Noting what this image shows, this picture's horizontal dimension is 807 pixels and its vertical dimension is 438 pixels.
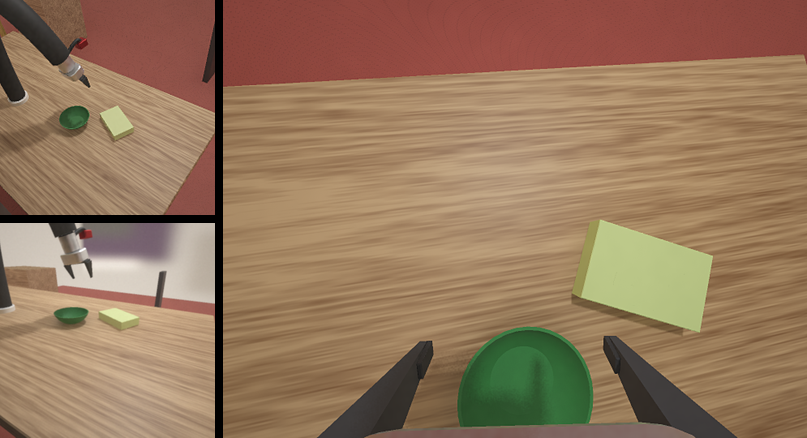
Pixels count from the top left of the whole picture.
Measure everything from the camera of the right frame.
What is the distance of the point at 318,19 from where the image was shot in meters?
1.181

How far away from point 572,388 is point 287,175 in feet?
1.151

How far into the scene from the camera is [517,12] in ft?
4.305

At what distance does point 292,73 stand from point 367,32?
39.3 cm

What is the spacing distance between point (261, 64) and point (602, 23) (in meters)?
1.682

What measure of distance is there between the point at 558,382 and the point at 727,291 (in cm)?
22.4

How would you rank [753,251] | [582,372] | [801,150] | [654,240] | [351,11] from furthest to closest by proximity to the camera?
[351,11]
[801,150]
[753,251]
[654,240]
[582,372]

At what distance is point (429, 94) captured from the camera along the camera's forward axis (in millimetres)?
276

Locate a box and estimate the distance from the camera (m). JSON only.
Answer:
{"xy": [643, 275], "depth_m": 0.252}

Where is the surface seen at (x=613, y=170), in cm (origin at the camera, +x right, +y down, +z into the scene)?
(11.4, -5.6, 29.2)

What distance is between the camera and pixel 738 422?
0.274 m

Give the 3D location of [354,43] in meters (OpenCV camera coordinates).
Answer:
(-0.768, -0.833, 1.187)

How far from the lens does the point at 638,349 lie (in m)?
0.270

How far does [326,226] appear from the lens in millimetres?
248

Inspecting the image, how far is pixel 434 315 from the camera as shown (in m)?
0.250

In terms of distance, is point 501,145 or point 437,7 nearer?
point 501,145

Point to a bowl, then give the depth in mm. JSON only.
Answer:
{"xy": [525, 382], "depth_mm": 249}

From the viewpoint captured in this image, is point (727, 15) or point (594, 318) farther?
point (727, 15)

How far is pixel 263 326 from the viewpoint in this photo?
0.231 metres
